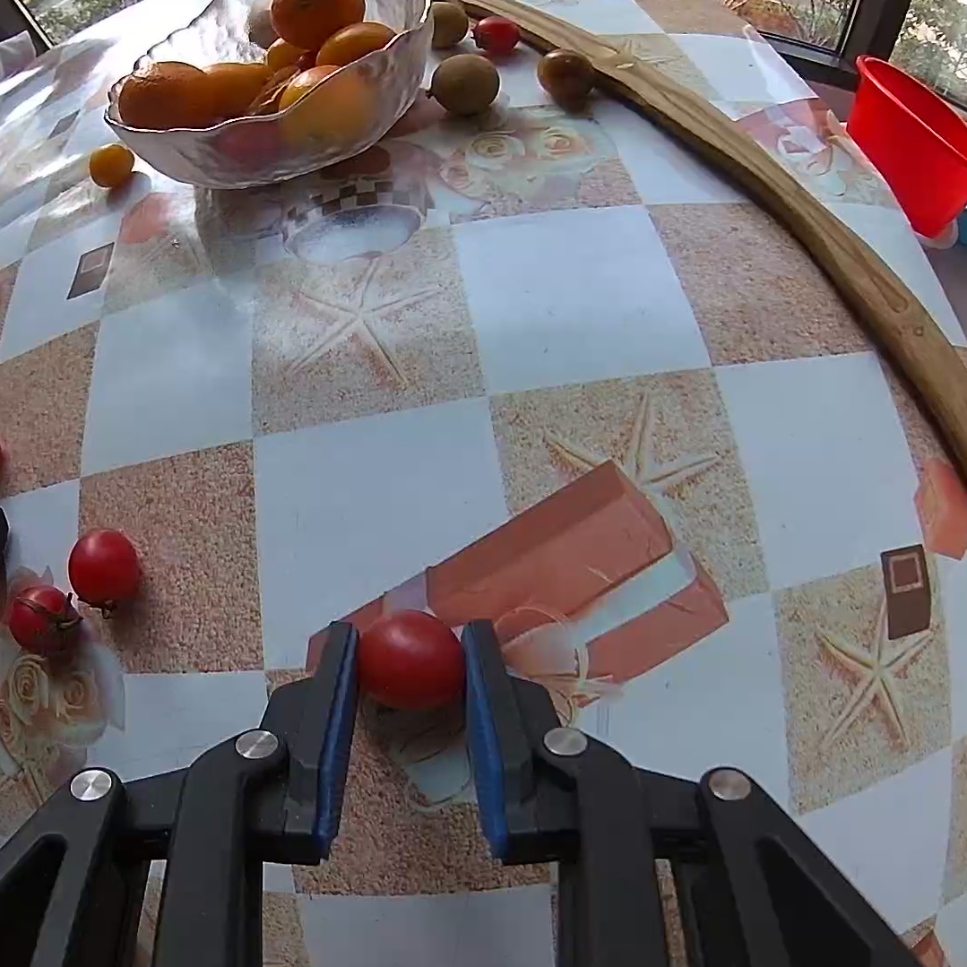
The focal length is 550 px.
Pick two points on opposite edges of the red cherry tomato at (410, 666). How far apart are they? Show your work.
True span ≈ 2.1 cm
Edges: (410, 610), (410, 709)
Apparent span = 709 - 610 = 99 px
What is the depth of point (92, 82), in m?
0.251
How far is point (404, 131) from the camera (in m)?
0.177
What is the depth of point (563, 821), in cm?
6.3
